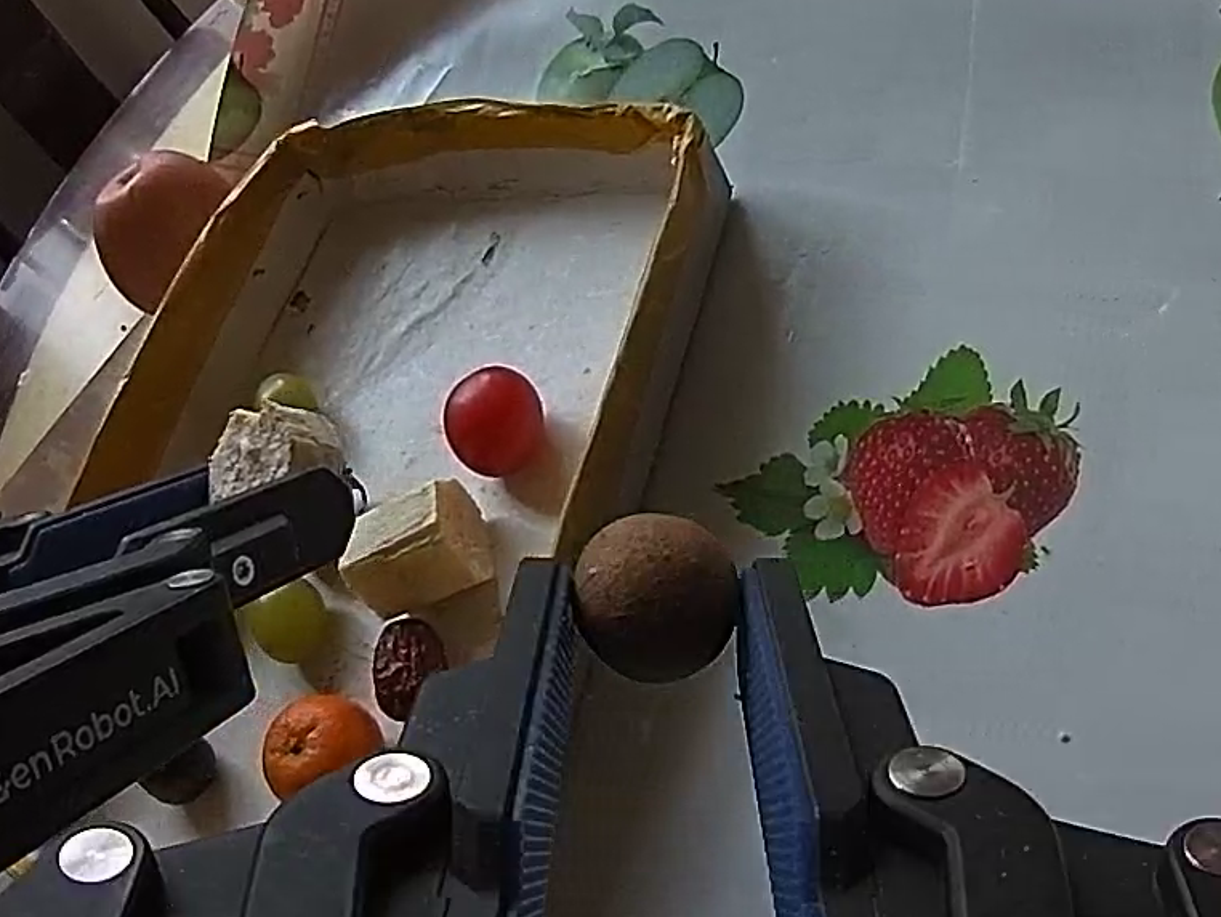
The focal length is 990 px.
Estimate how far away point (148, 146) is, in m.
0.62
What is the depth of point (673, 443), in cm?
28.5
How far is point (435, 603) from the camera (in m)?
0.28
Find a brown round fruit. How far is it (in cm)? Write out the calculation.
Pixel: (656, 595)
Endpoints: (657, 513), (657, 685)
Size in the image = 685 − 513 = 172 px
Actual size ≈ 2.2 cm
Depth = focal length × actual size ÷ size in the image = 990 × 2.2 ÷ 172 = 12.7 cm
